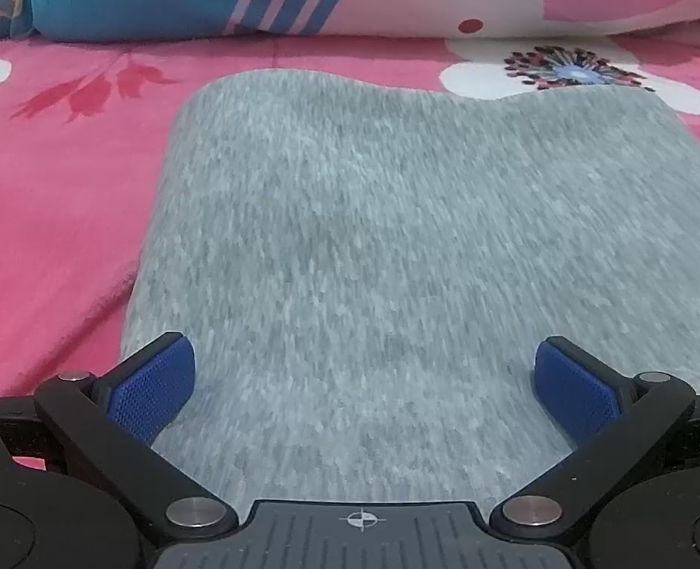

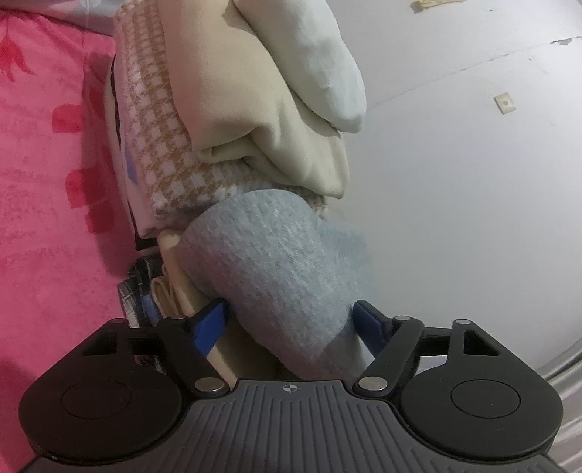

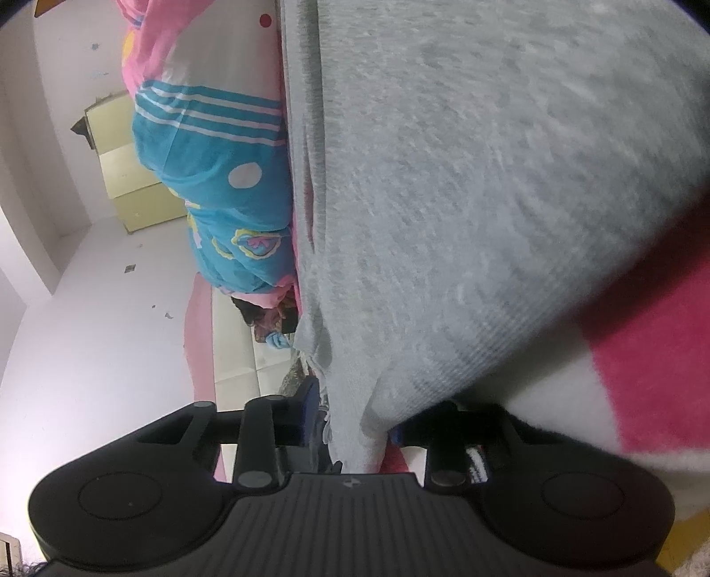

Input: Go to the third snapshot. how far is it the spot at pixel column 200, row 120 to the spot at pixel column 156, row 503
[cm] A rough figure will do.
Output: 49
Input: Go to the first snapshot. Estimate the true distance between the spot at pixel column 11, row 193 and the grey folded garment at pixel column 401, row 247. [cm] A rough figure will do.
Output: 25
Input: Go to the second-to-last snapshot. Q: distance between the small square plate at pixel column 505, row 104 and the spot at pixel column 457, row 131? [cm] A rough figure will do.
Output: 31
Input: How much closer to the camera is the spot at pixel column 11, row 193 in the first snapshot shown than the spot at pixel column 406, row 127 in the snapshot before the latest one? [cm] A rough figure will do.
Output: 76
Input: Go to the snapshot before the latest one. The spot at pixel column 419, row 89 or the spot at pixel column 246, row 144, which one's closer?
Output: spot at pixel column 246, row 144
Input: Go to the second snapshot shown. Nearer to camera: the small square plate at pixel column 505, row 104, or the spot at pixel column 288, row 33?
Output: spot at pixel column 288, row 33
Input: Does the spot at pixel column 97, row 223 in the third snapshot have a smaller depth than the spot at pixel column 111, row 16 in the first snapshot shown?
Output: no
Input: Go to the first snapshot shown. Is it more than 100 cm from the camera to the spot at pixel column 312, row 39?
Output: no
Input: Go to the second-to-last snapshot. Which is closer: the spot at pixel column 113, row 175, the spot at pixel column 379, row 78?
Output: spot at pixel column 113, row 175
